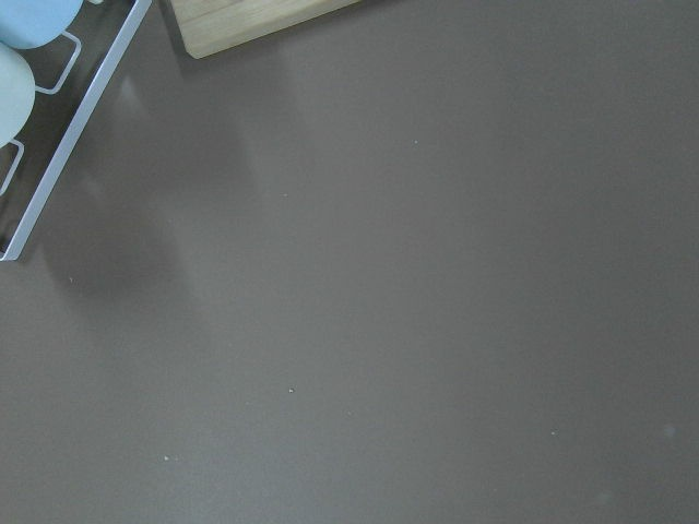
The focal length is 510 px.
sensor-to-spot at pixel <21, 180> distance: 38 centimeters
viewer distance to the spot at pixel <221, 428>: 38 centimeters
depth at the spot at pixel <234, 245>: 37 centimeters
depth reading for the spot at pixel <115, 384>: 38 centimeters
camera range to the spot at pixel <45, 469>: 39 centimeters
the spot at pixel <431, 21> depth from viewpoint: 35 centimeters
